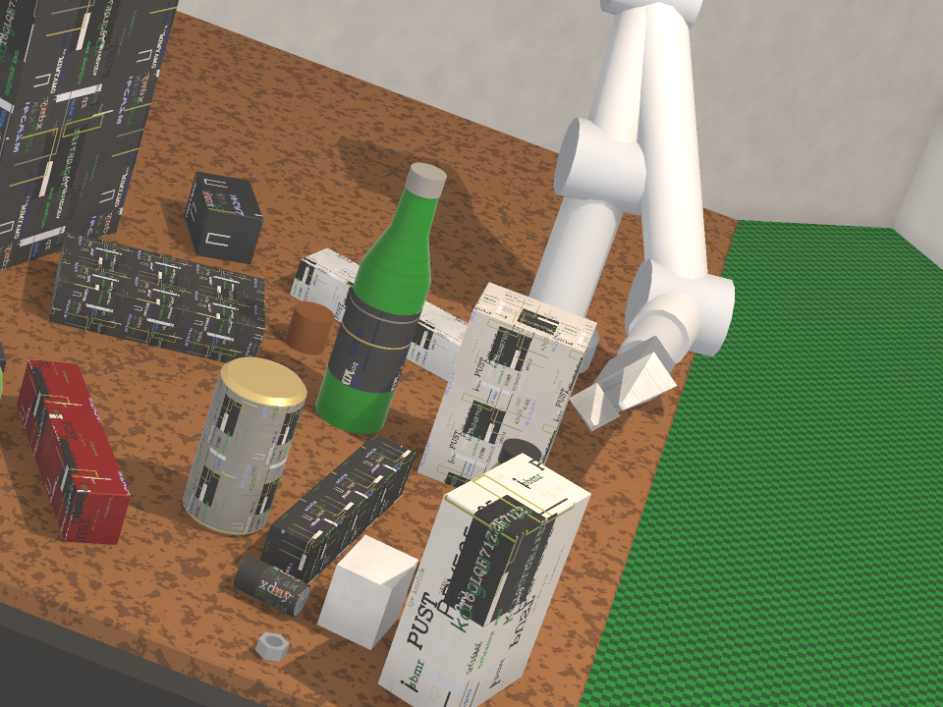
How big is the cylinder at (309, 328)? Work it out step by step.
Actual size ≈ 4.4 cm
Edge pixels: (302, 351), (317, 304)
Size in the image = √((317 - 302)² + (351 - 304)²) = 49 px
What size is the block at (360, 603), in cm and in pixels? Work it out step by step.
Actual size ≈ 7.4 cm
Edge pixels: (345, 637), (388, 546)
Size in the image = √((388 - 345)² + (637 - 546)²) = 101 px
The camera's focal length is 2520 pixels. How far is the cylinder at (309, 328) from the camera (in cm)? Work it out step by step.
Distance from the camera = focal length × actual size / size in the image = 2520 × 4.4 / 49 = 226.3 cm
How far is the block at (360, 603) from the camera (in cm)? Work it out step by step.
Distance from the camera = focal length × actual size / size in the image = 2520 × 7.4 / 101 = 184.6 cm
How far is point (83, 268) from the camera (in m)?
2.112
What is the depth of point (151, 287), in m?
2.120
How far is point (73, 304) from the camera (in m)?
2.092
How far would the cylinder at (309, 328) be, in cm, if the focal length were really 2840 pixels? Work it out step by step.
Distance from the camera = focal length × actual size / size in the image = 2840 × 4.4 / 49 = 255.0 cm
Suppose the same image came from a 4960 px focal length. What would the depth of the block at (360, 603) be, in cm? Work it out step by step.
Distance from the camera = focal length × actual size / size in the image = 4960 × 7.4 / 101 = 363.4 cm
